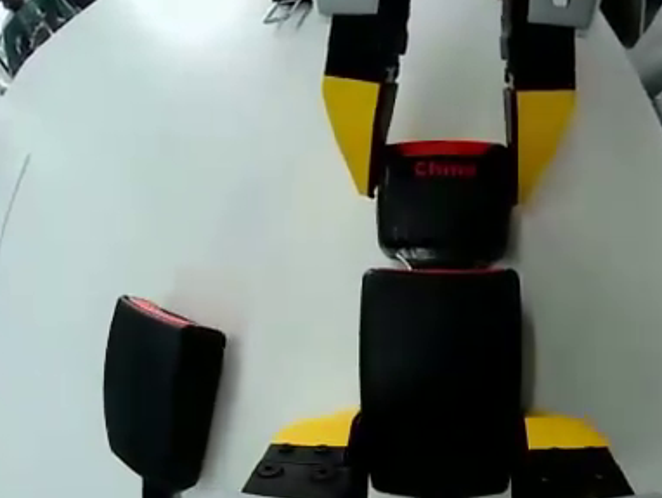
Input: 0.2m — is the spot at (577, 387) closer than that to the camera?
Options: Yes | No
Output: Yes
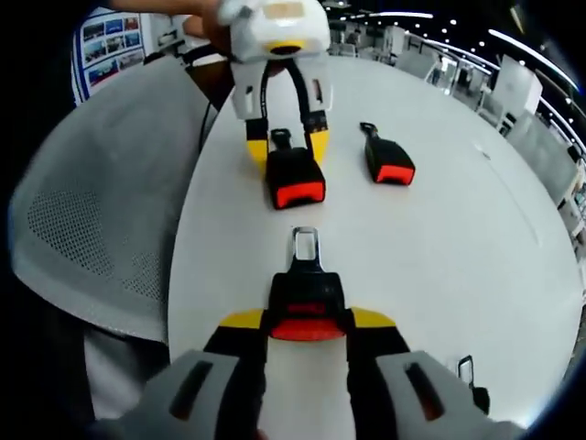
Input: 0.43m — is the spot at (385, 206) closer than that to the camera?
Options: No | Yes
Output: Yes
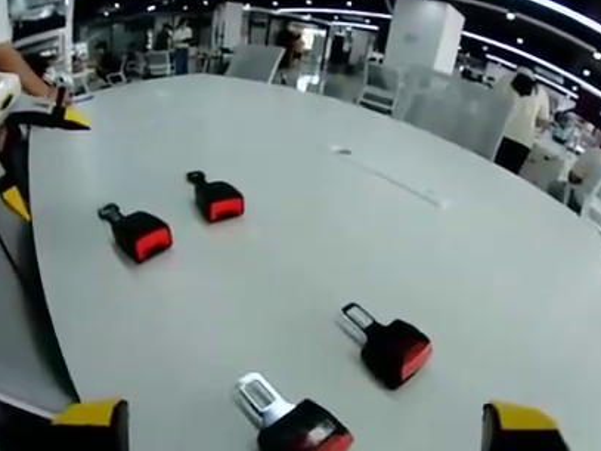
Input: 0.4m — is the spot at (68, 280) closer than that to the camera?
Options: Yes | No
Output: Yes
